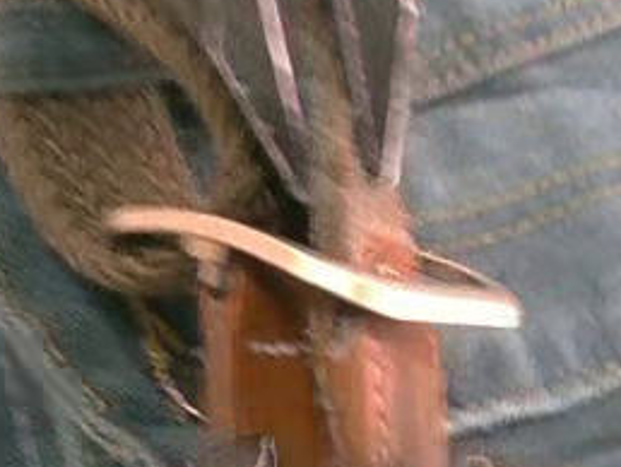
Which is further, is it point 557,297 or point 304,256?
point 557,297

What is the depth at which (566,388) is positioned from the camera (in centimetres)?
16.7

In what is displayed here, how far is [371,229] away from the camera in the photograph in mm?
104

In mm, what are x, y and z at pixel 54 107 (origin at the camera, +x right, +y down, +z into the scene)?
(-39, -19, 148)

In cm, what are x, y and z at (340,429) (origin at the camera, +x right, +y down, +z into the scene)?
(0.3, 2.2, 10.2)

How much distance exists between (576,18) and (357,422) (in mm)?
138

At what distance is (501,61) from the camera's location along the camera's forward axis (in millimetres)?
197

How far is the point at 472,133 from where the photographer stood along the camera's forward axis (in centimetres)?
18.7

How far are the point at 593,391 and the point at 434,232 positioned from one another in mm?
41

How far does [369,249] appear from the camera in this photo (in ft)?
0.34

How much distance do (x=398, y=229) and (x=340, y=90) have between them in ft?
0.06

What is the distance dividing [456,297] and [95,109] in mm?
71

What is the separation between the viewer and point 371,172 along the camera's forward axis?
0.351 feet

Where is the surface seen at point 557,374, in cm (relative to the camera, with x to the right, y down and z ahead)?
(4.4, 2.5, 16.8)

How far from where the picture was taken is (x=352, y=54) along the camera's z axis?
99 millimetres

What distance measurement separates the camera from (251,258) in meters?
0.11

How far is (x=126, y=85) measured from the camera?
0.489ft

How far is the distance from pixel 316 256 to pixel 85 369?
0.05m

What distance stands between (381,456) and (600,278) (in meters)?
0.10
